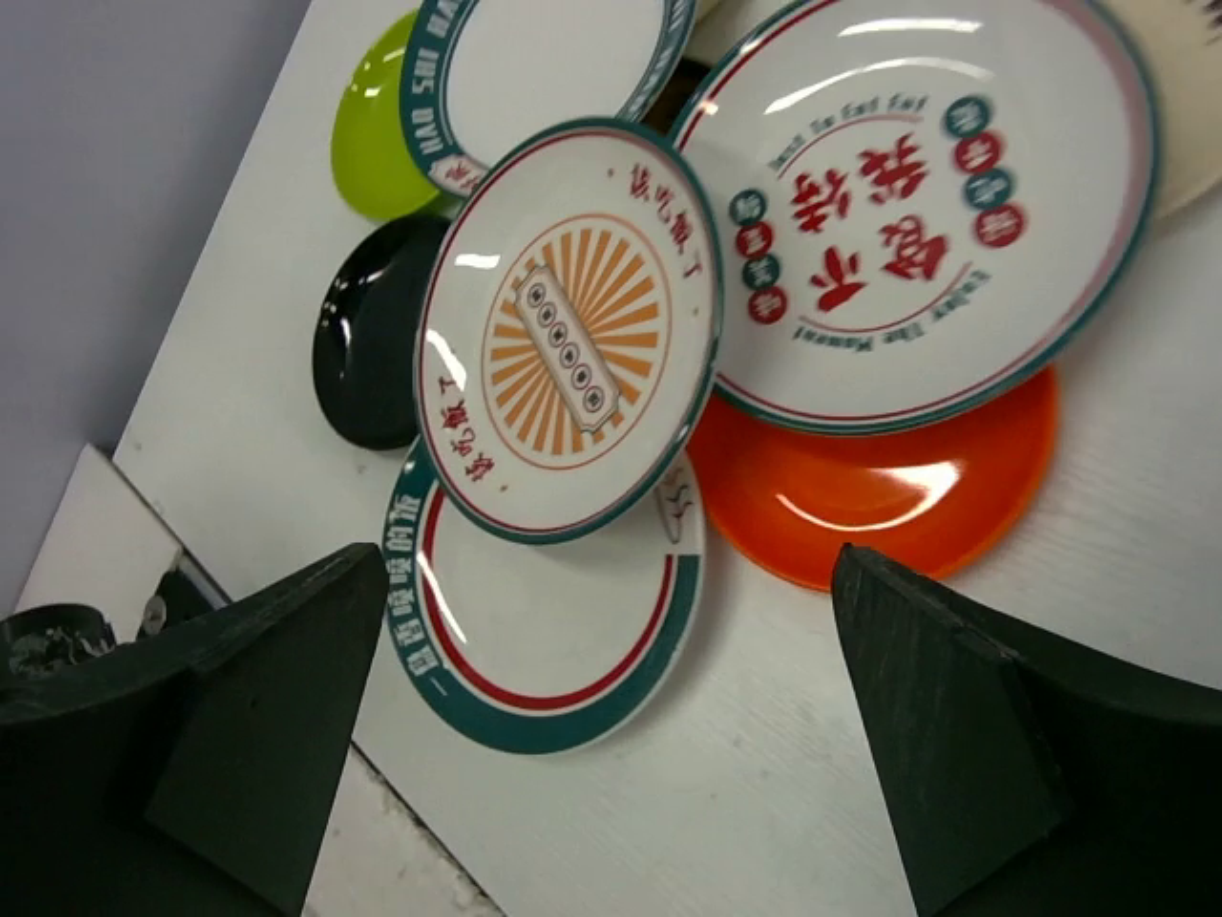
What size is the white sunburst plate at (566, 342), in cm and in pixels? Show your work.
Physical span ≈ 19.6 cm
Opposite edges: (538, 542), (598, 118)
Span in pixels = √((598 − 538)² + (542 − 118)²) = 428 px
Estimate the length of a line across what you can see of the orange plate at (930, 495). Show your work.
Physical span ≈ 13.5 cm
Opposite edges: (705, 499), (1046, 470)
Span in pixels = √((1046 − 705)² + (499 − 470)²) = 342 px
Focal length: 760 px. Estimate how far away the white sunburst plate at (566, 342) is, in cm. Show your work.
Distance = focal length × physical span ÷ span in pixels = 760 × 19.6 ÷ 428 = 34.8 cm
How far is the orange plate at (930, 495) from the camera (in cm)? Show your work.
Distance = focal length × physical span ÷ span in pixels = 760 × 13.5 ÷ 342 = 30.0 cm
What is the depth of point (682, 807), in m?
0.34
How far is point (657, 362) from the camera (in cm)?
32.6
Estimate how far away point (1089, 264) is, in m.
0.26
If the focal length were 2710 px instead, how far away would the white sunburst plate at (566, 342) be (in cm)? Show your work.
Distance = focal length × physical span ÷ span in pixels = 2710 × 19.6 ÷ 428 = 124.1 cm
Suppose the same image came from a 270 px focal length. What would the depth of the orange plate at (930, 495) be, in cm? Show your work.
Distance = focal length × physical span ÷ span in pixels = 270 × 13.5 ÷ 342 = 10.7 cm
